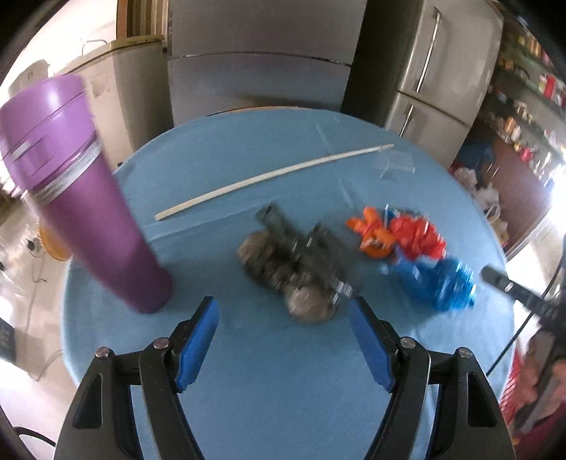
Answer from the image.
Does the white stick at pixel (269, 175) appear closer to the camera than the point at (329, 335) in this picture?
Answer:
no
